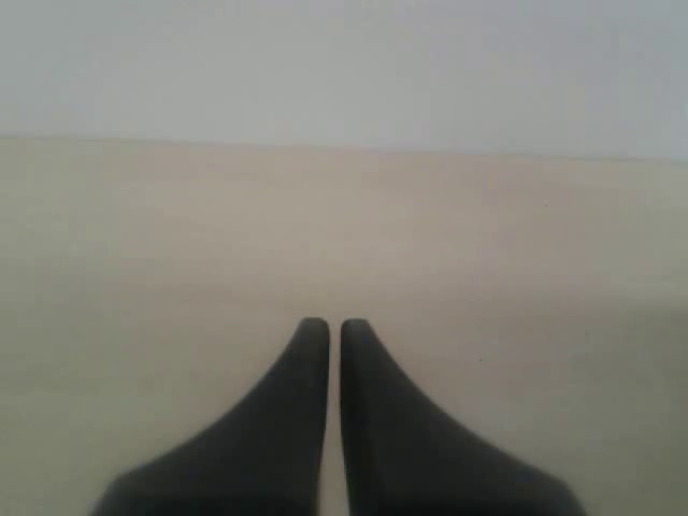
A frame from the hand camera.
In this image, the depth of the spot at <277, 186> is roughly 59.5 cm.
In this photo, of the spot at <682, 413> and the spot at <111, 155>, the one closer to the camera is the spot at <682, 413>.
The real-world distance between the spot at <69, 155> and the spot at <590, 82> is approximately 62.9 cm.
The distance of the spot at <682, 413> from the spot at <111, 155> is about 61.6 cm.
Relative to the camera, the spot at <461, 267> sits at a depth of 47.8 cm.
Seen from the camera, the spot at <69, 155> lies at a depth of 63.1 cm.
